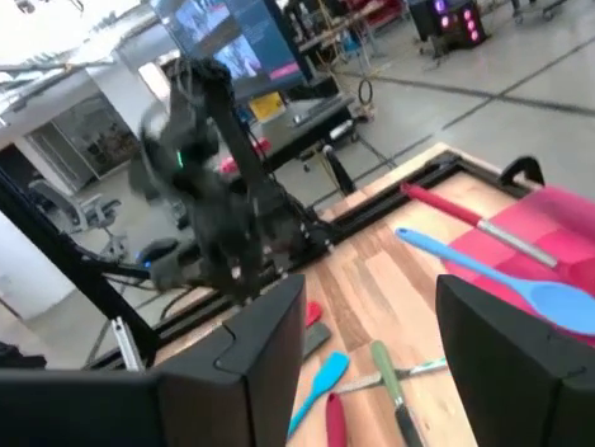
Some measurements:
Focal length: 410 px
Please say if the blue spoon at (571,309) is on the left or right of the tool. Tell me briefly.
To center on the blue spoon at (571,309), the arm must translate right.

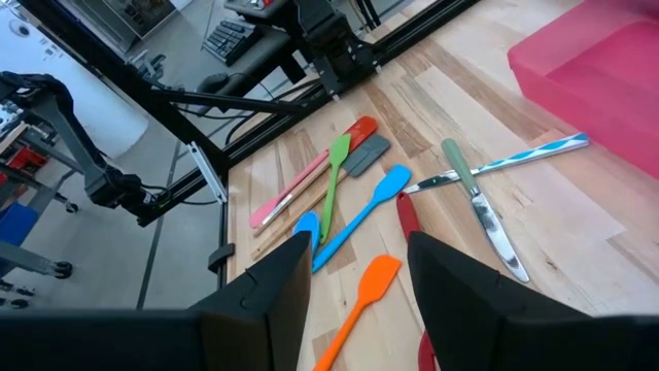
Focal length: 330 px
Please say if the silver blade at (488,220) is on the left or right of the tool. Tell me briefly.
To center on the silver blade at (488,220), the arm must translate right.

